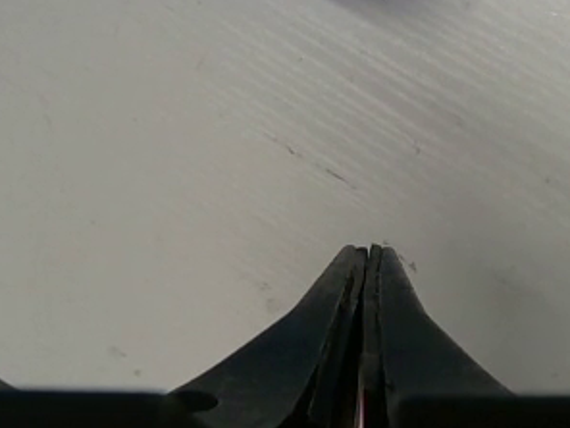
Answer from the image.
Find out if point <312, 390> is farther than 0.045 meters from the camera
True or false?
True.
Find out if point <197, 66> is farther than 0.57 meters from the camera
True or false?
False.
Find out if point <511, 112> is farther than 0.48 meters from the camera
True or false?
False.
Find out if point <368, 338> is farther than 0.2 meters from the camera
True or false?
False.
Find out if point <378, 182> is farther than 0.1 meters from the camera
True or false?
True.
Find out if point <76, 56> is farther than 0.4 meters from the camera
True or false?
False.
